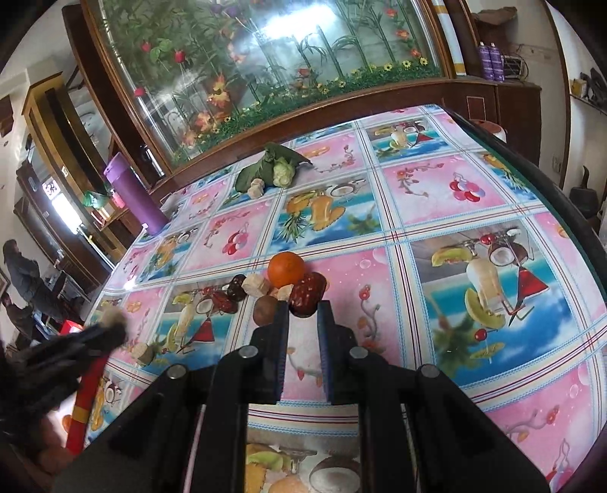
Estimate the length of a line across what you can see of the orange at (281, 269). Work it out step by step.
Actual span ~ 3.3 cm
Edge pixels: (267, 274), (304, 262)
Span in the image = sqrt((304 - 267)**2 + (274 - 262)**2) = 39 px
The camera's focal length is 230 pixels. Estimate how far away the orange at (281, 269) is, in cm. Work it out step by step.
Depth = focal length * actual span / span in the image = 230 * 3.3 / 39 = 19.5 cm
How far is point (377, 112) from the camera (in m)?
0.983
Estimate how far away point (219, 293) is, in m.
0.215
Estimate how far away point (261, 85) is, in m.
1.013
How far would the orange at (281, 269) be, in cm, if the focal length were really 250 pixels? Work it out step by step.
Depth = focal length * actual span / span in the image = 250 * 3.3 / 39 = 21.2 cm
